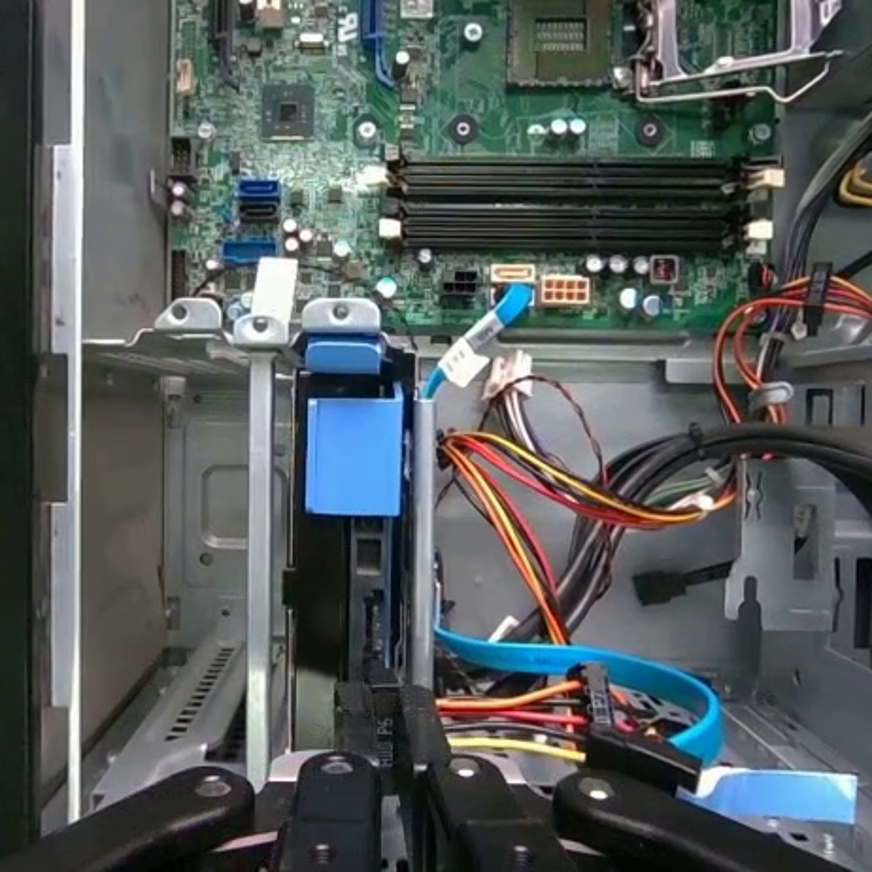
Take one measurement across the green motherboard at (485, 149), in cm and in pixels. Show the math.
Physical size: about 24.0 cm
Endpoints: (172, 149), (772, 149)
Size in the image = 772 - 172 = 600 px
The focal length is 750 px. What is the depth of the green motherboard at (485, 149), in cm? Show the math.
Depth = focal length * physical size / size in the image = 750 * 24.0 / 600 = 30.0 cm
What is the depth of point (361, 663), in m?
0.17
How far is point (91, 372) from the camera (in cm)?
22.5
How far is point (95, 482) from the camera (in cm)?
23.2
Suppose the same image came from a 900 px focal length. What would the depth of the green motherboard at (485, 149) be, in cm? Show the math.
Depth = focal length * physical size / size in the image = 900 * 24.0 / 600 = 36.0 cm
